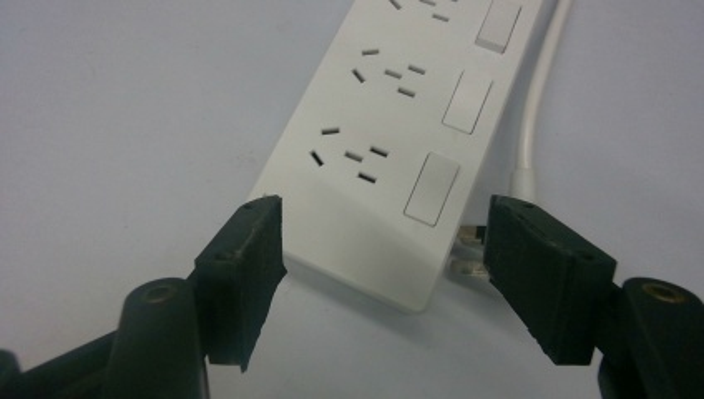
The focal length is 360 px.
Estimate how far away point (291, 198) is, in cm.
15.2
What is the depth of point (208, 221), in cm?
17.7
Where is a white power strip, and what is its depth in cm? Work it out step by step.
Location: (374, 163)
Opposite edges: (309, 87), (482, 158)
Size in pixels = sqrt((482 - 309)**2 + (158 - 87)**2) = 187 px
Real size ~ 8.3 cm
Distance from the camera = focal length * real size / size in pixels = 360 * 8.3 / 187 = 16.0 cm
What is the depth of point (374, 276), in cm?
14.1
